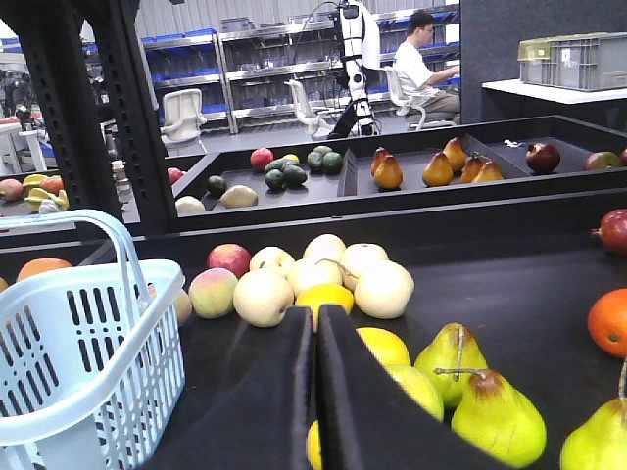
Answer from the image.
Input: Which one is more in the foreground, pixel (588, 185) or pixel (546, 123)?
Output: pixel (588, 185)
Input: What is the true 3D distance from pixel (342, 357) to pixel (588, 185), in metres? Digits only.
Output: 1.039
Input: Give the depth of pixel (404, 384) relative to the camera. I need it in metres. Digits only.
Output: 0.444
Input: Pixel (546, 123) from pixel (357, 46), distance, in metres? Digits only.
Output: 1.071
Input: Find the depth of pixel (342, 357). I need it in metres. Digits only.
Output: 0.090
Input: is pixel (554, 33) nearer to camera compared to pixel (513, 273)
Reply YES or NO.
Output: NO
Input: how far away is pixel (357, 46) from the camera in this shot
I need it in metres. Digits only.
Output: 2.368
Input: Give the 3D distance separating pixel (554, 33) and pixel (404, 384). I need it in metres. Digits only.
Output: 3.087
